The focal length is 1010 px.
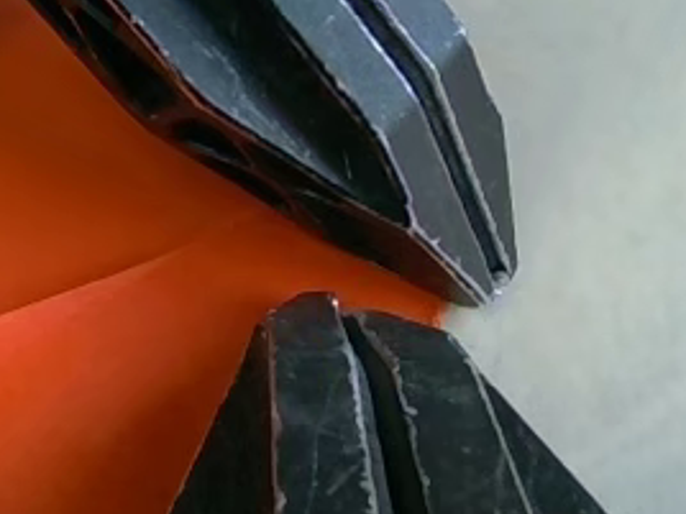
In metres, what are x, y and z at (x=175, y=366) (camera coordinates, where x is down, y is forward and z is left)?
(0.011, 0.102, 0.017)

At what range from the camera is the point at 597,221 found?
11.9 centimetres

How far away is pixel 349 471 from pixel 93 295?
1.82 inches

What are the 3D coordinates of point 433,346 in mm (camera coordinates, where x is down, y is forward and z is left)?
(7, 86, -8)

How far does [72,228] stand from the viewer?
0.109 meters

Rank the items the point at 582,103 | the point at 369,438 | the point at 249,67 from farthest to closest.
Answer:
1. the point at 582,103
2. the point at 249,67
3. the point at 369,438

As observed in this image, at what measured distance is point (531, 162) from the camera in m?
0.122

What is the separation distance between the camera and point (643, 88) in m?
0.130

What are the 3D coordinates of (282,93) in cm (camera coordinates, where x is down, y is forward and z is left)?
(-1.6, 9.6, 0.6)

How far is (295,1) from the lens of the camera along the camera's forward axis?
0.091 metres

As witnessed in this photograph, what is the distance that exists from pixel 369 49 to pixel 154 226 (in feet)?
0.107

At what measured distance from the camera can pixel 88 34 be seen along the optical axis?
0.097 meters

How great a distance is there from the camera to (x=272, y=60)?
95 mm

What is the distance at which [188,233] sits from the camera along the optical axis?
0.364 feet

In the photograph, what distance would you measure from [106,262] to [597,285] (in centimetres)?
5.5

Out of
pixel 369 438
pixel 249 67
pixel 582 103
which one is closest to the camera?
pixel 369 438

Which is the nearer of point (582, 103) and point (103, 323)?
point (103, 323)

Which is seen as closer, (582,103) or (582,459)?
(582,459)

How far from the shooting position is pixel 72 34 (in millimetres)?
100

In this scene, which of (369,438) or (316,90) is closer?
(369,438)

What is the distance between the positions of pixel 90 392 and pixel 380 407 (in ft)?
0.113
